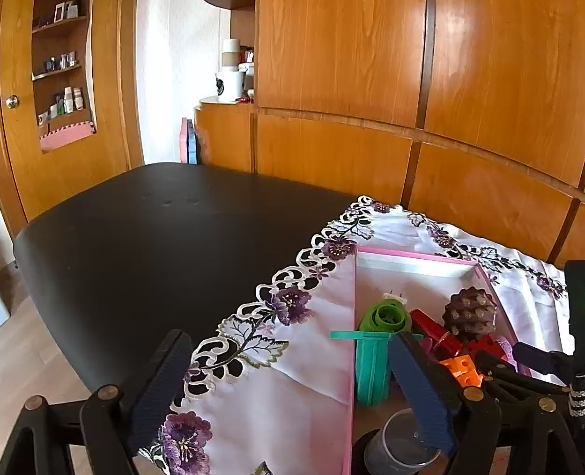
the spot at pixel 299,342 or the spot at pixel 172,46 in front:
the spot at pixel 299,342
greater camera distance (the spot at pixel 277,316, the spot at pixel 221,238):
the spot at pixel 221,238
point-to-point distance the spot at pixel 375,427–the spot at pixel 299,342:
113 mm
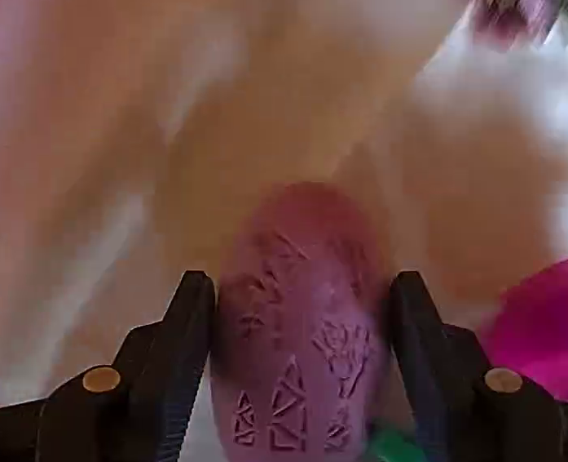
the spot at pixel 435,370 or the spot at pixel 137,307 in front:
the spot at pixel 435,370
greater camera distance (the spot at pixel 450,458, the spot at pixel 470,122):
the spot at pixel 470,122
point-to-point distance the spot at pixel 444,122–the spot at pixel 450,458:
98 mm
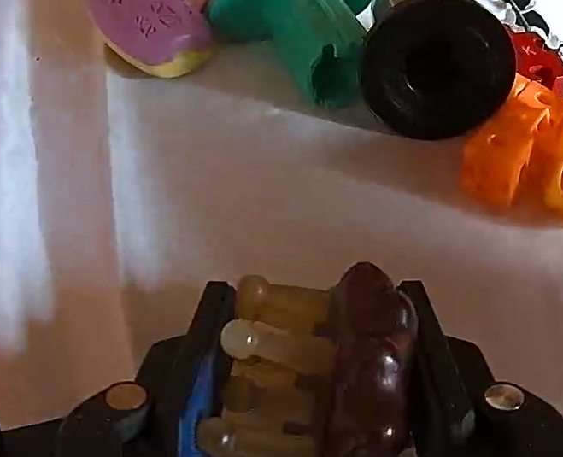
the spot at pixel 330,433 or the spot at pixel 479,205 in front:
the spot at pixel 330,433
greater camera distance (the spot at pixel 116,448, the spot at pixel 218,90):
the spot at pixel 218,90
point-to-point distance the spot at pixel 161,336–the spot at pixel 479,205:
114 mm
